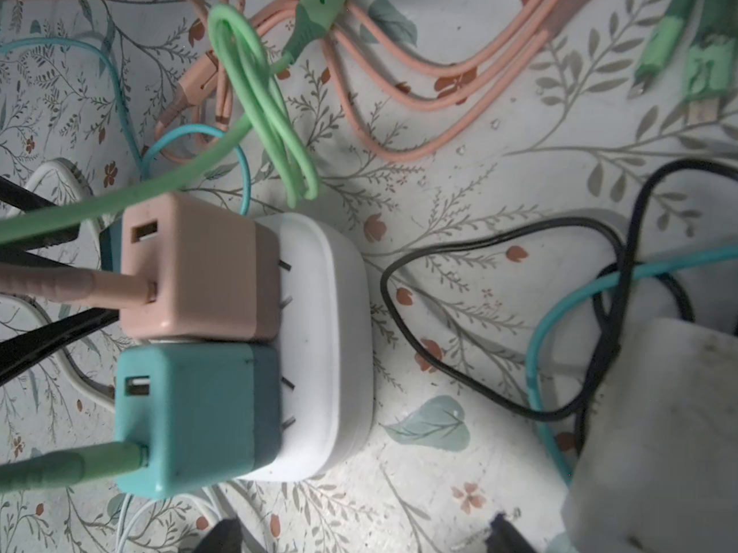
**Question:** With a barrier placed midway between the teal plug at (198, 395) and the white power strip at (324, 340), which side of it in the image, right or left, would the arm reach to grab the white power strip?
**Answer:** Right.

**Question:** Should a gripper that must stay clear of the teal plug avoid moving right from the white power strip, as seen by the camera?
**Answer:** No.

